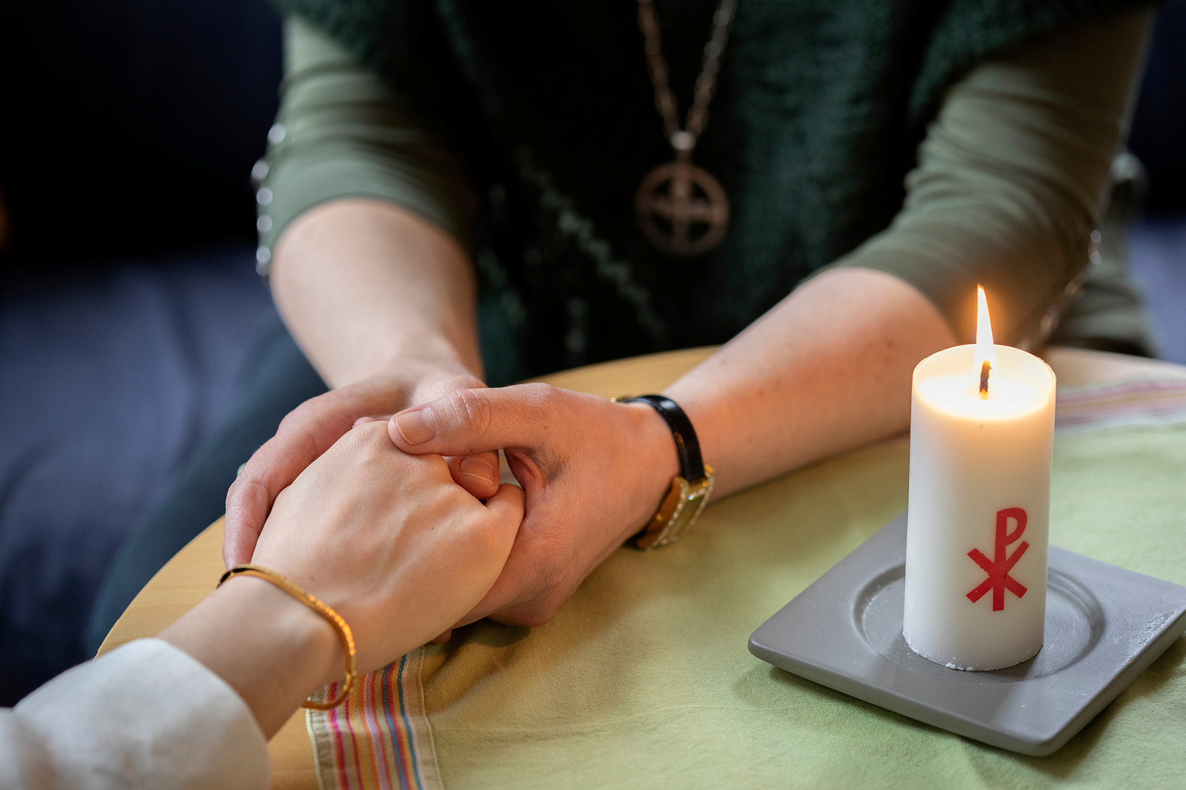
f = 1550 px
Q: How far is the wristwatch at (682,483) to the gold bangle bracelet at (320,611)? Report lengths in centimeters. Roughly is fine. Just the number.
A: 20
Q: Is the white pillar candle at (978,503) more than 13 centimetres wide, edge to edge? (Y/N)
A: N.
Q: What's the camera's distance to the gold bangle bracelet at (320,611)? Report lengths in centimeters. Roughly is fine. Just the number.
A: 62
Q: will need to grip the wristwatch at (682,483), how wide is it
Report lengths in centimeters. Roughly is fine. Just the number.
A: 2
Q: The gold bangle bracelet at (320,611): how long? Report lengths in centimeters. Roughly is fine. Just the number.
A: 6
